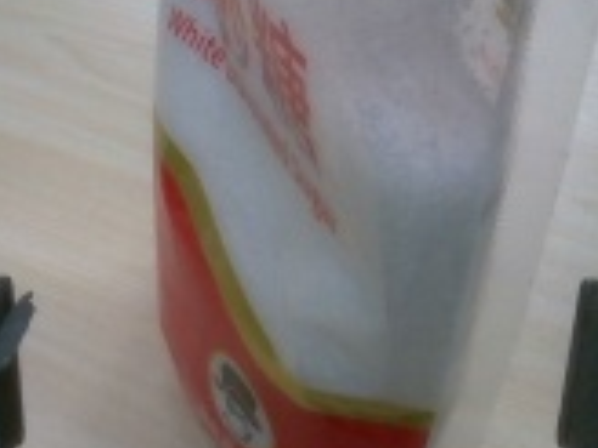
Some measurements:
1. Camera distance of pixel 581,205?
approximately 27.0 cm
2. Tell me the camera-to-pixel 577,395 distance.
approximately 9.9 cm
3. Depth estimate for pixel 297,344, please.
approximately 12.3 cm
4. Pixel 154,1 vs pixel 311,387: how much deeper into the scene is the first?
approximately 24.8 cm
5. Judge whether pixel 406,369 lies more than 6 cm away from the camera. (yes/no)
yes
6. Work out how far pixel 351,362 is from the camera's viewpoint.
approximately 11.5 cm
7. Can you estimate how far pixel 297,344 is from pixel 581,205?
approximately 17.5 cm
